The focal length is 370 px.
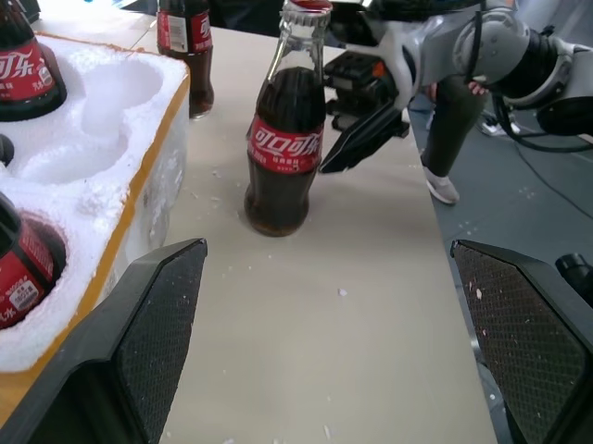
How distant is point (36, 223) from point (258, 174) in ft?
0.471

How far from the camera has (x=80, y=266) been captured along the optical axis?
0.162m

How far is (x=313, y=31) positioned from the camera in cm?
22.1

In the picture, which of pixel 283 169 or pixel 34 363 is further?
pixel 283 169

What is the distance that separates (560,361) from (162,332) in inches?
2.83

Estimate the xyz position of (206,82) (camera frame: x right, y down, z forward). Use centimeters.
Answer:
(-9.9, -15.7, 40.6)

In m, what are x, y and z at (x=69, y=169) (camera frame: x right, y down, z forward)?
(-0.144, -0.035, 0.233)

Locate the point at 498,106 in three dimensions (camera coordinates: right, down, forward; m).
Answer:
(0.208, -0.120, 0.372)

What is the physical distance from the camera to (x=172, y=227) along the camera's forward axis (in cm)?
30.6

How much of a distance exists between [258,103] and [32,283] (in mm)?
167

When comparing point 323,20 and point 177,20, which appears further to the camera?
point 177,20

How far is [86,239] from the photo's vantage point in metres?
0.172

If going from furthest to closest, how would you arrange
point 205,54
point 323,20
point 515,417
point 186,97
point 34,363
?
point 205,54 → point 186,97 → point 323,20 → point 34,363 → point 515,417

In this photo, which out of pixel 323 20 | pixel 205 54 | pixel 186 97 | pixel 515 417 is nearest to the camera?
pixel 515 417

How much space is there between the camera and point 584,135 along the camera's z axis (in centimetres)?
34.9

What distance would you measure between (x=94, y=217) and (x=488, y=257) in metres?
0.173

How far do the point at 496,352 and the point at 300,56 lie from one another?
0.203 m

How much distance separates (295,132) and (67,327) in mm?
170

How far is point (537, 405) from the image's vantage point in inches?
2.67

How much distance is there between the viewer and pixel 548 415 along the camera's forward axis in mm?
65

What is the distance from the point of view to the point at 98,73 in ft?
0.900

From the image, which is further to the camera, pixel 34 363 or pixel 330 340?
pixel 330 340

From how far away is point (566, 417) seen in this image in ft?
0.204
